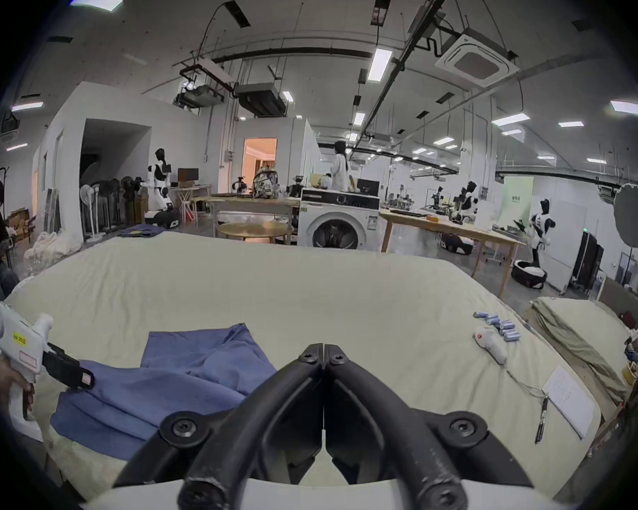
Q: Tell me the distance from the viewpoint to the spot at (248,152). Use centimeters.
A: 603
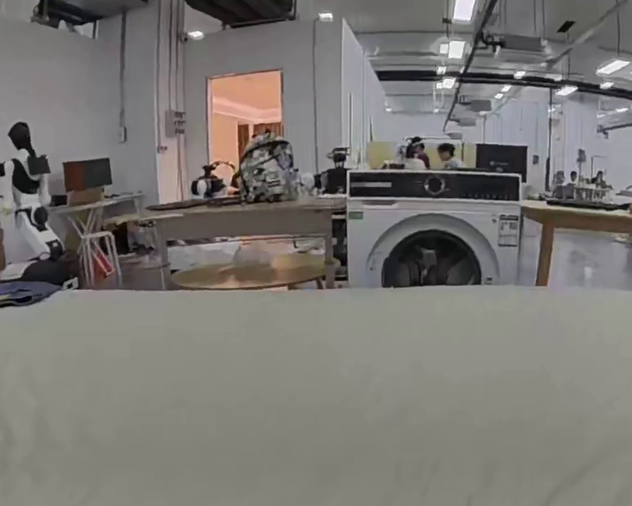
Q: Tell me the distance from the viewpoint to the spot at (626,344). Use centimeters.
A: 66
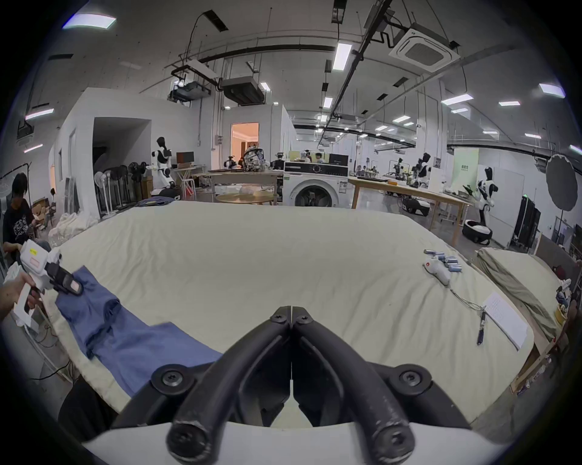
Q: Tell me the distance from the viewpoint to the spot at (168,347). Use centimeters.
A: 21
